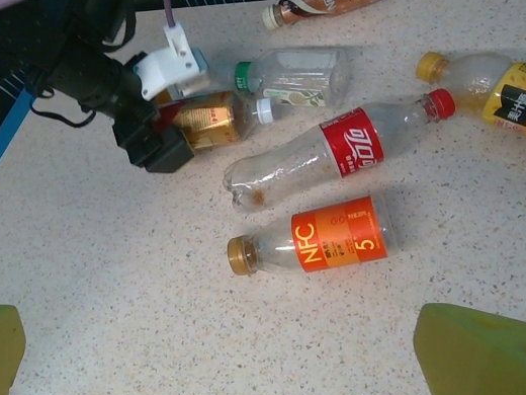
is the yellow-label bottle at (494, 93) on the gripper's right side Yes.
With respect to the gripper, is the orange-labelled bottle at (321, 236) located on the left or on the right? My answer: right.
Tool tip moves 500 millimeters along its heading. Still short of the gold-labelled bottle at (208, 121) afterwards? No.
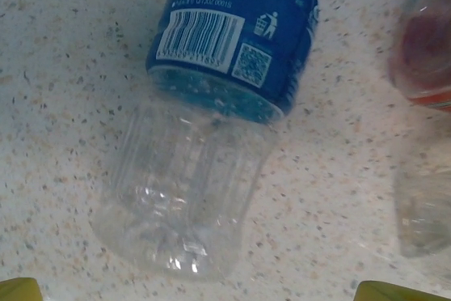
Tool tip moves 67 millimeters along its heading. Still short of the blue bottle at (204, 148) afterwards? Yes.
